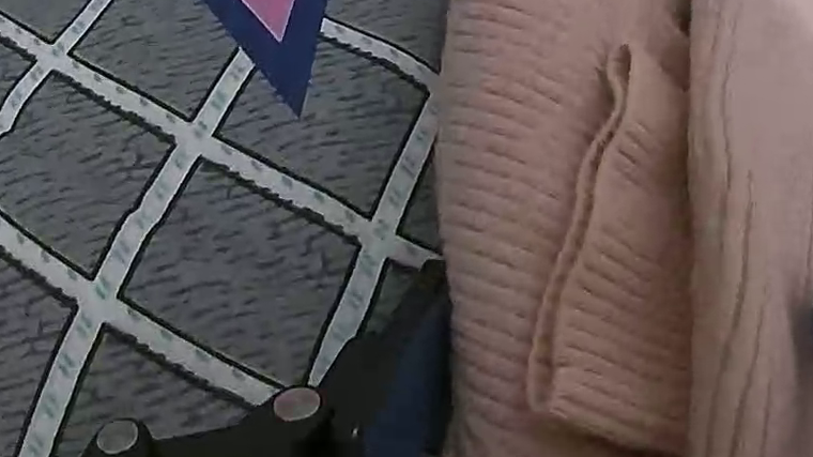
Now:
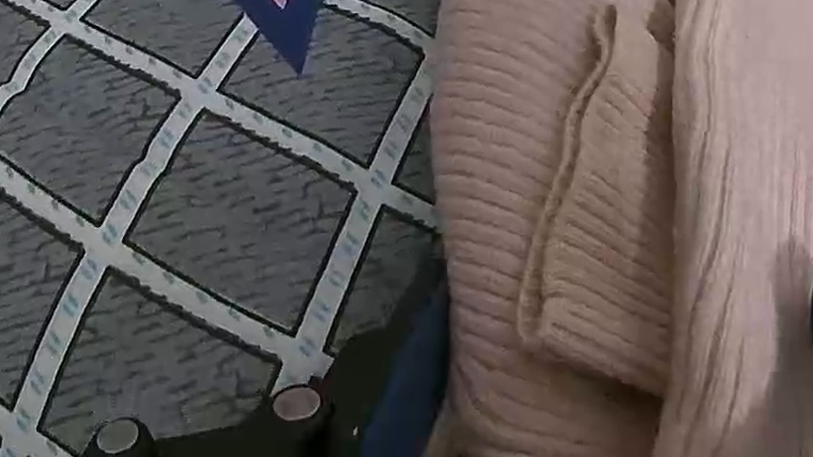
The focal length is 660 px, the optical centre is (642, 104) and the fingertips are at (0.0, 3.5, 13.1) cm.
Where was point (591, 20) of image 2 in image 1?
[603, 60]
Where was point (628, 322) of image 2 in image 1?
[641, 387]
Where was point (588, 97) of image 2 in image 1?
[602, 148]
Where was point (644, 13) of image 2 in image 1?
[658, 44]
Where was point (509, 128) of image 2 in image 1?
[518, 179]
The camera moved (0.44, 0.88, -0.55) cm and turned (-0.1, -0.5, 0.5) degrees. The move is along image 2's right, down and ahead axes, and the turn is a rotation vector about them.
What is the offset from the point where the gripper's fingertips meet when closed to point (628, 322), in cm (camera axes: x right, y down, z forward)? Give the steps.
In image 1: (641, 387)
Lens distortion: too large to triangulate
Estimated depth: about 10.2 cm
Right of the camera = (x - centre x) * depth / focal length = (628 - 642) * 10.2 / 660 = -0.2 cm
Down from the camera = (y - centre y) * depth / focal length = (322 - 104) * 10.2 / 660 = 3.4 cm
Offset = (right, down, depth) - fingertips = (-0.2, 3.4, 10.2) - (0.0, 3.5, 13.1) = (-0.2, -0.1, -2.9) cm
Is that point where the fingertips would close? maybe
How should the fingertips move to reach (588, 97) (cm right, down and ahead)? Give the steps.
In image 1: (602, 148)
Lens distortion: small
Without the rotation = (602, 148) rotated by (0.1, 0.5, -0.5) degrees = (608, 147)
Parallax in y = 147 - 97 = 50 px
Pixels from centre = 147 - 104 = 43 px
Depth = (focal length * move down - pixels from centre * move ahead) / parallax = (660 * 0.88 - 43 * (-0.55)) / 50 = (580.8 - (-23.65)) / 50 = 604.45 / 50 = 12.1 cm
Right of the camera = (x - centre x) * depth / focal length = (588 - 642) * 12.1 / 660 = -1.0 cm
Down from the camera = (y - centre y) * depth / focal length = (97 - 104) * 12.1 / 660 = -0.1 cm
Offset = (right, down, depth) - fingertips = (-1.0, -0.1, 12.1) - (0.0, 3.5, 13.1) = (-1.0, -3.6, -1.0) cm
Is that point where the fingertips would close? no
